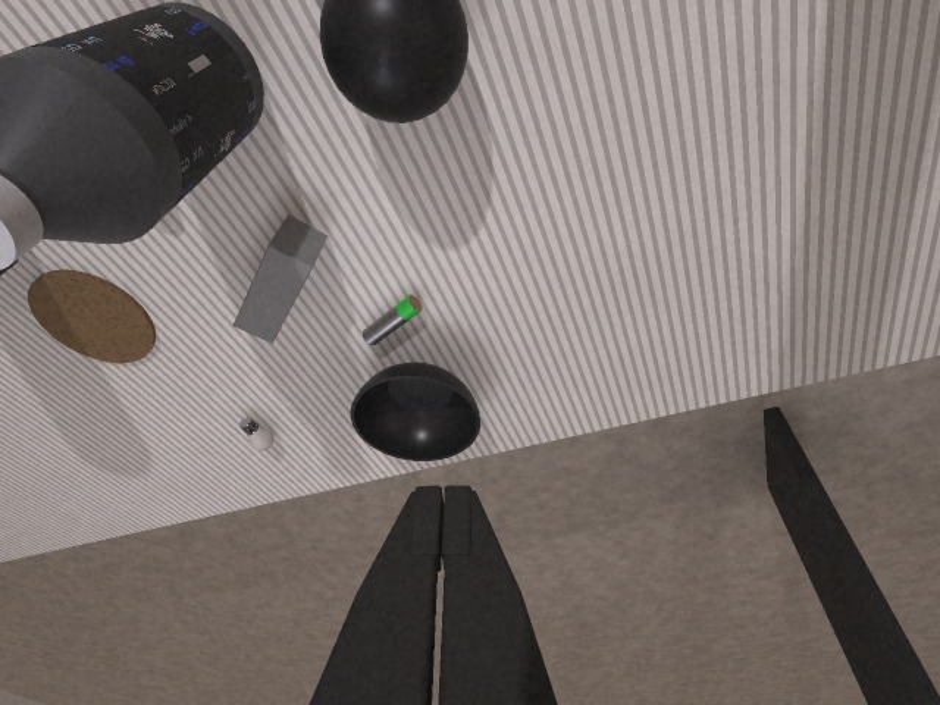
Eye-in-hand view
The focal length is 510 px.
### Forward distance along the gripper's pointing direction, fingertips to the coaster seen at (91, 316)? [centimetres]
Approx. 23.1 cm.

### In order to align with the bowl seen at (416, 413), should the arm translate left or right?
Left, as far as I can tell.

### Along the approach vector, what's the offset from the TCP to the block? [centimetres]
Close to 19.0 cm.

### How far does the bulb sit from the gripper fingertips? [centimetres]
It measures 37.6 cm.

